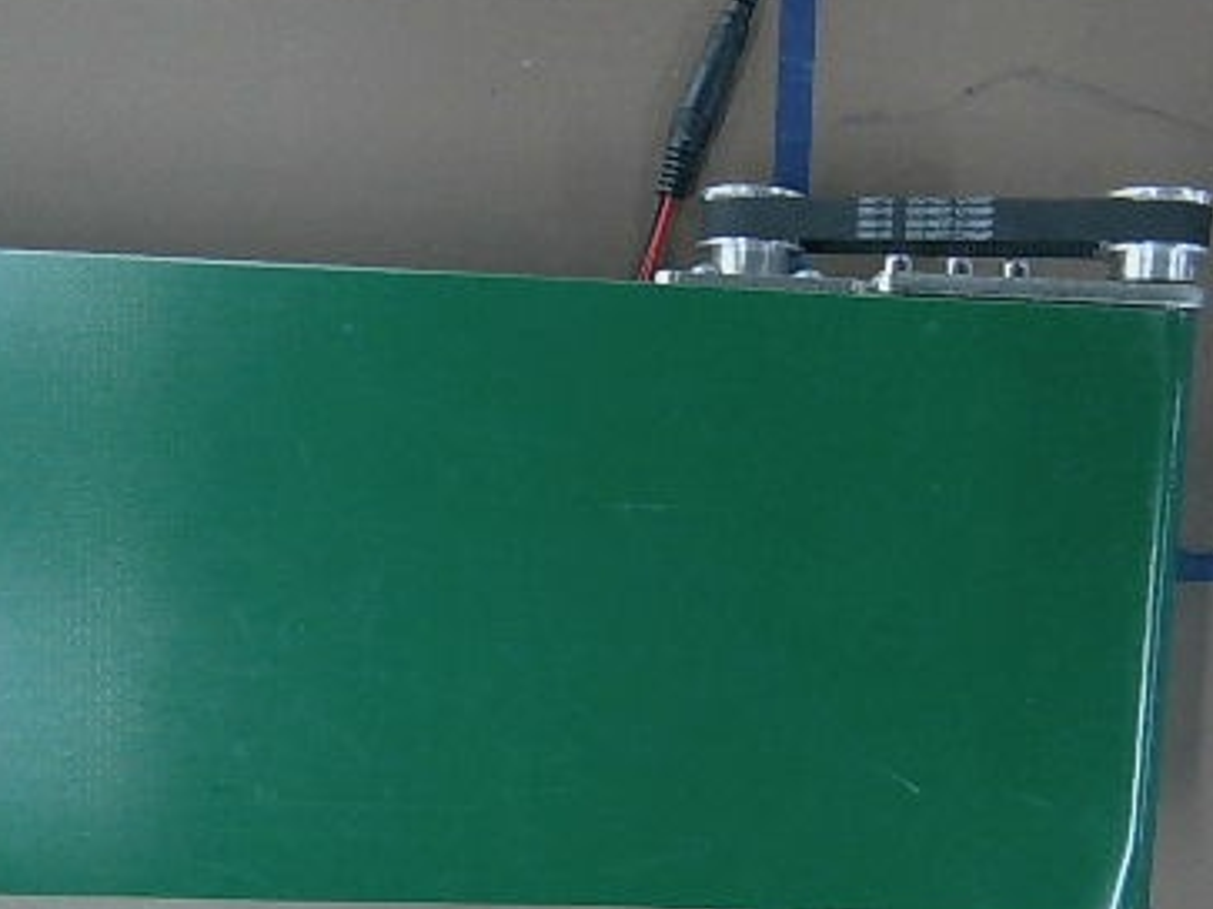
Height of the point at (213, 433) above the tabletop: 6.5 cm.
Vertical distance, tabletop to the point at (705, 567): 6.6 cm.
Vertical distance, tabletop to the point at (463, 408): 6.6 cm.
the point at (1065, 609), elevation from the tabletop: 6.7 cm.
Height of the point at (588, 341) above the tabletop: 6.7 cm.
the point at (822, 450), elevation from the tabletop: 6.7 cm.
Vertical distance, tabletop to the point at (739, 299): 6.9 cm.
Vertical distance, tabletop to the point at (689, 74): 0.0 cm.
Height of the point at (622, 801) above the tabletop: 6.7 cm.
